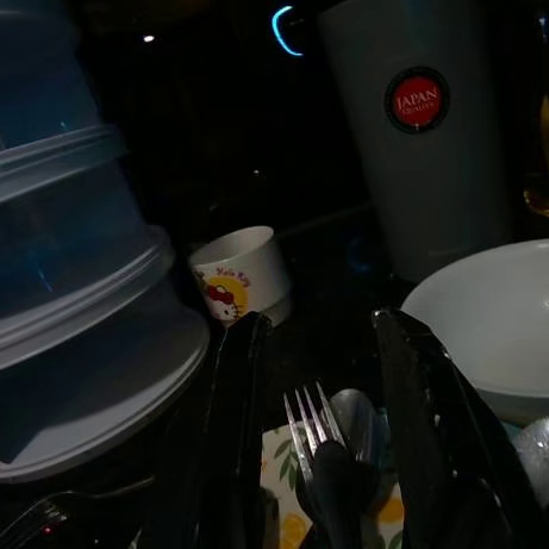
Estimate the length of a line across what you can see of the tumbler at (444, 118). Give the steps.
Actual size ≈ 11.2 cm
Edge pixels: (358, 145), (493, 103)
Apparent size = √((493 − 358)² + (145 − 103)²) = 141 px
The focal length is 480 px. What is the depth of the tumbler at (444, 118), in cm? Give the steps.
Depth = focal length × actual size / apparent size = 480 × 11.2 / 141 = 38.1 cm
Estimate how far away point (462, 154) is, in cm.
37.6
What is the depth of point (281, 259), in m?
0.450
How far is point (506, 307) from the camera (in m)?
0.323
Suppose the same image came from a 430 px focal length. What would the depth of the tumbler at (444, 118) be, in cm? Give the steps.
Depth = focal length × actual size / apparent size = 430 × 11.2 / 141 = 34.2 cm
